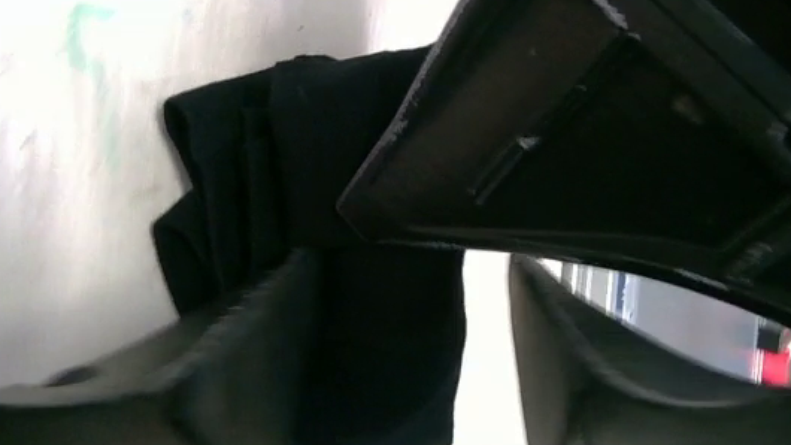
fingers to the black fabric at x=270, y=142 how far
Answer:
Around 45 mm.
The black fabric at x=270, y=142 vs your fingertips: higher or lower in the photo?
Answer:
Higher.
